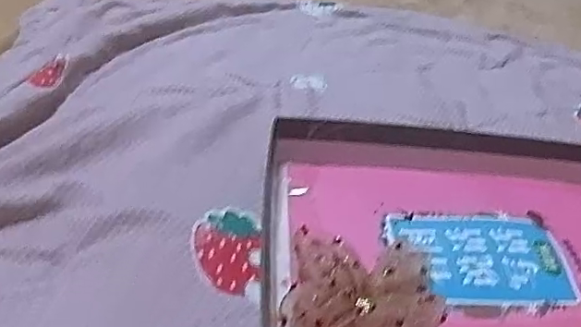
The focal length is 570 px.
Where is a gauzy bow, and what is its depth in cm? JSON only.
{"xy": [390, 308], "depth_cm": 29.8}
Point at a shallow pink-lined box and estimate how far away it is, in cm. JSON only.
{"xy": [543, 242], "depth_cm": 39.6}
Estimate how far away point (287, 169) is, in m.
0.43
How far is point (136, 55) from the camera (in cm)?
51.8
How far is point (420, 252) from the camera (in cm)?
33.5
